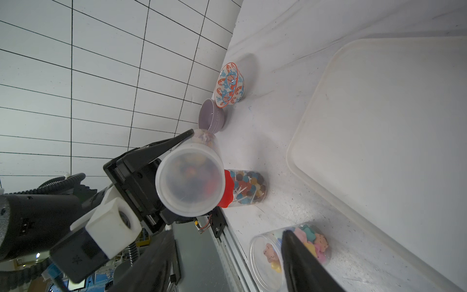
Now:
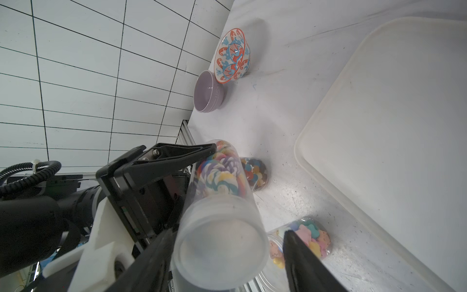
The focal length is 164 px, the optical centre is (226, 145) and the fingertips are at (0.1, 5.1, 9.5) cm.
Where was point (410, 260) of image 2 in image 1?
[404, 253]
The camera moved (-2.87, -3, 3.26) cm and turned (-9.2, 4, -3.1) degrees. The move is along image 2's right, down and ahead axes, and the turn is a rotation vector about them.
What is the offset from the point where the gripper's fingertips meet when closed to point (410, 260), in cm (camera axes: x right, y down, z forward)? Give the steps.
Match in image 1: (404, 253)
Lens distortion: small
With the camera's turn undone = (404, 253) rotated by (9.2, -4, 3.1) degrees = (363, 221)
Shift in x = 363 − 410 = -47 px
Pixels from centre = 363 − 226 = 137 px
Depth = (focal length × move right − pixels from centre × move ahead) / shift = (164 × (-2.87) − 137 × 3.26) / (-47) = (-470.68 − 446.62) / (-47) = -917.3 / (-47) = 19.5 cm
Right of the camera ≈ 22.0 cm
Down from the camera ≈ 12.7 cm
From the fingertips = (right, down, depth) − fingertips = (22.0, 12.7, 19.5) − (0.1, 5.1, 9.5) = (21.9, 7.6, 10.0) cm
Between the fingers? no
